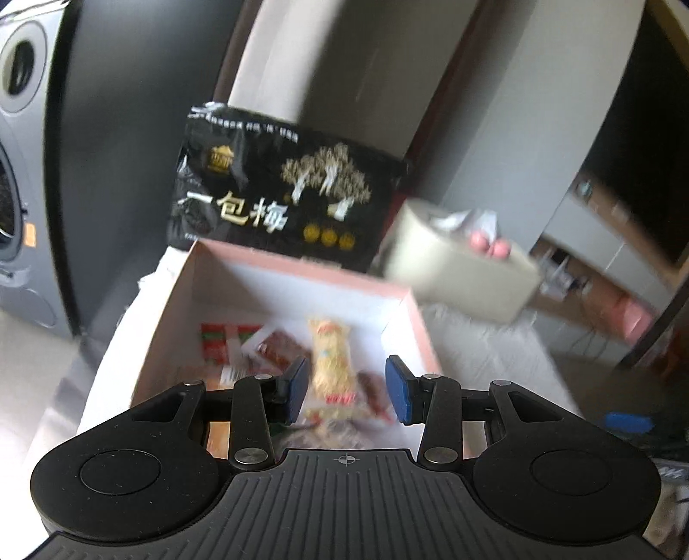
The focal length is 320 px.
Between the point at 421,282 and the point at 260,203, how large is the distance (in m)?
0.21

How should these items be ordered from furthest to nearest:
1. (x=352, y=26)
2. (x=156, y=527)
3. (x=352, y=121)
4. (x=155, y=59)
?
(x=352, y=121)
(x=352, y=26)
(x=155, y=59)
(x=156, y=527)

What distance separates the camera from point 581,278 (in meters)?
1.60

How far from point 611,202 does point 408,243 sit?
1.50 meters

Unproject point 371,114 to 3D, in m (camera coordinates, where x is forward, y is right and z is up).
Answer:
(0.689, 0.062, 0.404)

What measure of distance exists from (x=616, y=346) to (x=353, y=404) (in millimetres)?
2324

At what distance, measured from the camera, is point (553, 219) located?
3.371ft

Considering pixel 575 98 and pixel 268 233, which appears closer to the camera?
pixel 268 233

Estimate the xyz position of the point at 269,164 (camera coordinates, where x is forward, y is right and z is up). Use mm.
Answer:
(303, -76, 121)

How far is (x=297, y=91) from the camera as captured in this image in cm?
33.0

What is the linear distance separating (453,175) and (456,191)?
58 millimetres

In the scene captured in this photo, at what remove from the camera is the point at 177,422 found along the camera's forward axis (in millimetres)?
68

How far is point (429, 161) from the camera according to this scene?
106.2 cm

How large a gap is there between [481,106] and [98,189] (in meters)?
1.02

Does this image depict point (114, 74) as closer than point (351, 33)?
Yes

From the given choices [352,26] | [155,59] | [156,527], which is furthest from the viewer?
[352,26]

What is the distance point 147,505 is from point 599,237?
1.58 meters

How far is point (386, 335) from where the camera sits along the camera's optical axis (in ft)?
1.03

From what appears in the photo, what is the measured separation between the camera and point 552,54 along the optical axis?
658 millimetres

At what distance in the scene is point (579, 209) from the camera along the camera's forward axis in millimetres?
1003

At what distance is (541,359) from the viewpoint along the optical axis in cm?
41.8

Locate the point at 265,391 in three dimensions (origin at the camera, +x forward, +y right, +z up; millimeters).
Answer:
(97, -25, -34)

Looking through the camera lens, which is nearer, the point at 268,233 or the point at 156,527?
the point at 156,527
